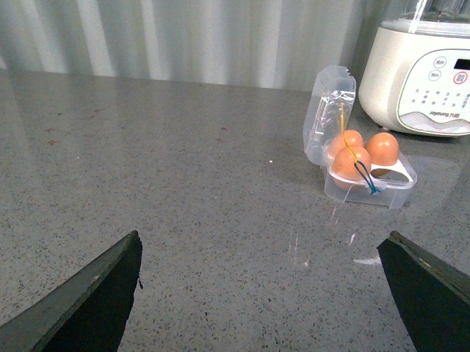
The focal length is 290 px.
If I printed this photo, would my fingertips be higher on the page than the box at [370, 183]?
No.
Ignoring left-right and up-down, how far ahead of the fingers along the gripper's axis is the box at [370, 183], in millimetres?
197 mm.
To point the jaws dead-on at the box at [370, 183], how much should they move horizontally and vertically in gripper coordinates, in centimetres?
Right by 14.0 cm, down by 9.3 cm.
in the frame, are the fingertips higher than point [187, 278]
Yes.
